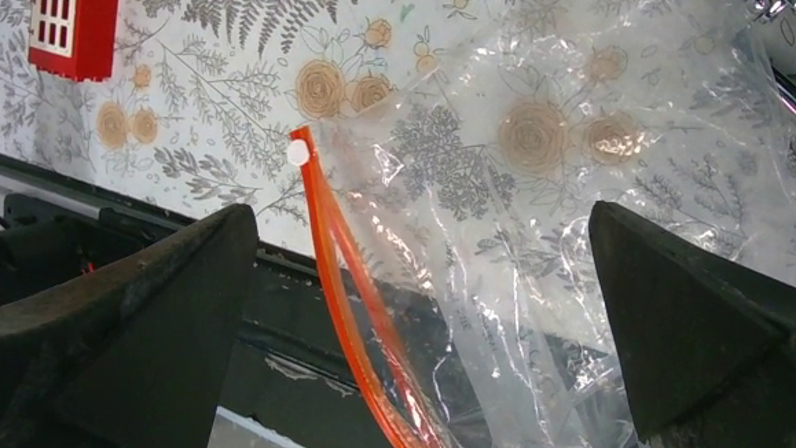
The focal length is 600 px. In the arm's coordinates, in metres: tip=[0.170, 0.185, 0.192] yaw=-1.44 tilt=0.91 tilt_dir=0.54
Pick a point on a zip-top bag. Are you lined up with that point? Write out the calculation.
Zip-top bag: pixel (606, 165)
Where the gripper would land if lowered straight down: (589, 157)
Offset right in the image ≈ 0.009 m
Offset up in the image ≈ -0.004 m
Image right, in the arm's axes = (cos(yaw), sin(yaw)) = (cos(-1.44), sin(-1.44)) = (0.130, -0.991)
Image up, in the arm's axes = (-sin(yaw), cos(yaw)) = (0.991, 0.130)
Move = offset right * image right + offset up * image up = 0.009 * (0.130, -0.991) + (-0.004) * (0.991, 0.130) = (-0.003, -0.009) m
Goal = tip + move = (0.170, 0.185) + (-0.003, -0.009) = (0.167, 0.176) m
Length of the move = sqrt((-0.003)^2 + (-0.009)^2) = 0.009 m
Lined up (within 0.02 m)? 0.009 < 0.02, so yes
